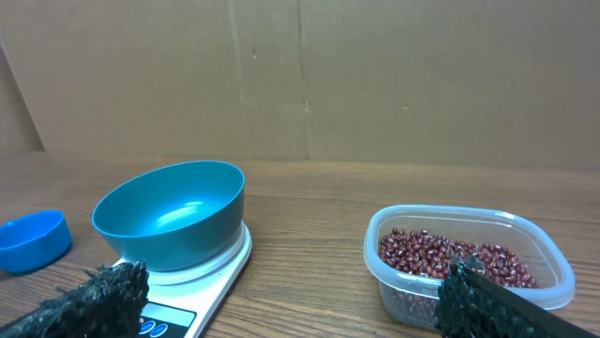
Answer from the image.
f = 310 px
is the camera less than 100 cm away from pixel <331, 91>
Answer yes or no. Yes
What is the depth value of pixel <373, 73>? 55.8 cm from the camera.
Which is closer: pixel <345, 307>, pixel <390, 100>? Closer: pixel <345, 307>
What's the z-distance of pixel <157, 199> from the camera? Maybe 40.9 cm.
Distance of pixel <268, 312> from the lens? Roughly 31.2 cm from the viewpoint.
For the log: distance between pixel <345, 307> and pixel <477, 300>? About 25.5 cm, straight-line.
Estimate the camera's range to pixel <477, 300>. I'd say 7.9 cm.
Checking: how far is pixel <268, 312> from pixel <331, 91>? I get 42.0 cm.
